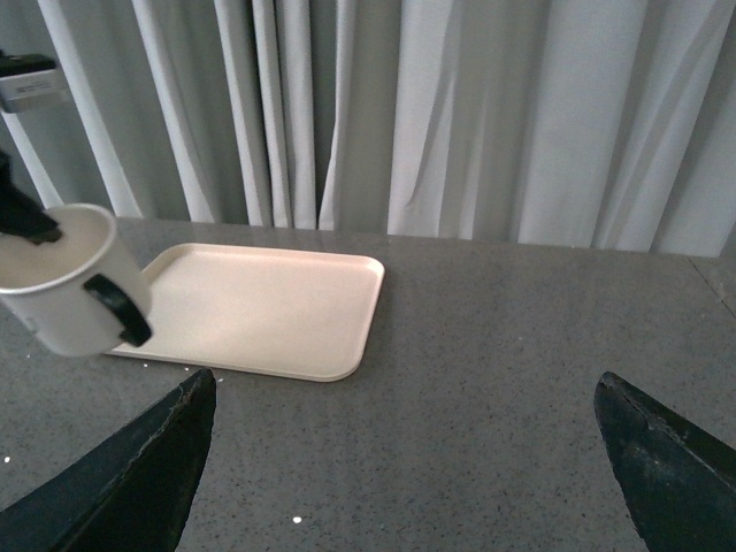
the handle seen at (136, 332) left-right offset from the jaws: 0.186 m left
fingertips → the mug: 0.295 m
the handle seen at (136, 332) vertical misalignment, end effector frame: 0.139 m down
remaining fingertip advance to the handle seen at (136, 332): 0.206 m
